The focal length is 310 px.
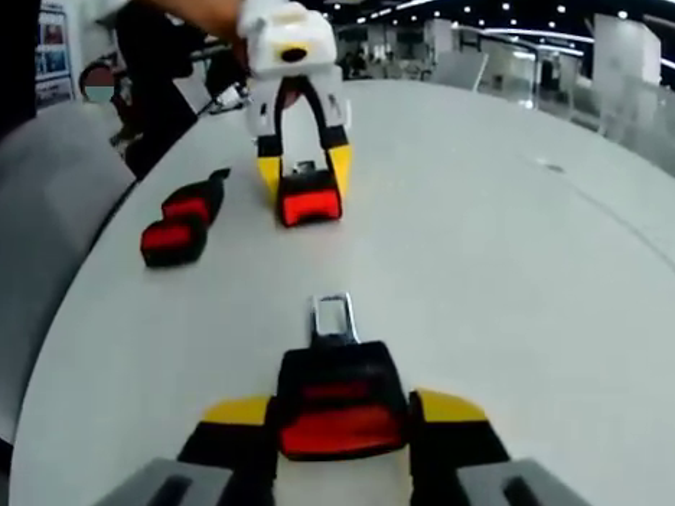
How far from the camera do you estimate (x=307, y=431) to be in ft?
0.308

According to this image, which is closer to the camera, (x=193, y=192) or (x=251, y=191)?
(x=193, y=192)

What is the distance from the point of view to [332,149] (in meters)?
0.265

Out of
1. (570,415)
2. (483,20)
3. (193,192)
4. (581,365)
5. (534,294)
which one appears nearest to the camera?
(570,415)

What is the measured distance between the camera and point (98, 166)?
33.3 cm

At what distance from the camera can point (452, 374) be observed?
132 mm

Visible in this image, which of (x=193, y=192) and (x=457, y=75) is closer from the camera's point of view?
(x=193, y=192)

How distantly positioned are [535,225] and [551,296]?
94 millimetres

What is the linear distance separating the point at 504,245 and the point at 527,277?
0.125 feet

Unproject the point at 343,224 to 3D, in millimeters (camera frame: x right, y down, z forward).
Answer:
(5, -24, 249)

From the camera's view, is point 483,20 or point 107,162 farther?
point 483,20

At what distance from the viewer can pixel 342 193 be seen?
0.272m

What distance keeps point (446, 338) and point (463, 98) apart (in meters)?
1.008

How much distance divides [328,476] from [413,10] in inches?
263.14

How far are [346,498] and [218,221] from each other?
0.817ft

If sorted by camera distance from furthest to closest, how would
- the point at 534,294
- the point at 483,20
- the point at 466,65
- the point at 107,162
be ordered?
the point at 483,20 > the point at 466,65 > the point at 107,162 > the point at 534,294

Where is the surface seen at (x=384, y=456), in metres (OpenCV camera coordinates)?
(0.019, 0.083, 0.103)

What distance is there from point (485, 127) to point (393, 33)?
235.12 inches

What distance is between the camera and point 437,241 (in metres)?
0.221

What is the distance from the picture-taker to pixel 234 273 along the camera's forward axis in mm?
207

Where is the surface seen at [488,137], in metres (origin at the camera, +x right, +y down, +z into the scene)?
(0.269, -0.208, 0.470)

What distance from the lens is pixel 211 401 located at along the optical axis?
0.127 m

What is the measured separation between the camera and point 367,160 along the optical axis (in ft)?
1.216
